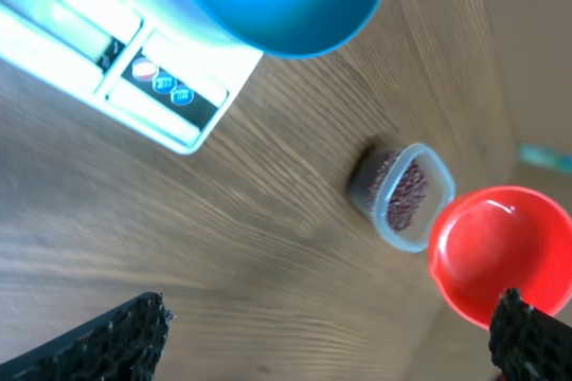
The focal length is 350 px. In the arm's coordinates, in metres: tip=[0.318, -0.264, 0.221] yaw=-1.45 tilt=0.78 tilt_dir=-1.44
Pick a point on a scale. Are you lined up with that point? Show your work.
Scale: at (139, 56)
Going straight down, the gripper lands at: (106, 138)
Offset right in the picture ≈ 0.027 m
Offset up in the picture ≈ 0.054 m
Picture right, in the arm's axes = (cos(yaw), sin(yaw)) = (cos(-1.45), sin(-1.45)) = (0.121, -0.993)
Picture up, in the arm's axes = (-sin(yaw), cos(yaw)) = (0.993, 0.121)
Move = offset right * picture right + offset up * picture up = 0.027 * (0.121, -0.993) + 0.054 * (0.993, 0.121) = (0.057, -0.020) m
New position = tip + move = (0.318, -0.264) + (0.057, -0.020) = (0.375, -0.284) m
Length of the move = sqrt(0.057^2 + (-0.020)^2) = 0.060 m
Lined up (within 0.02 m)? 0.060 >= 0.02, so no
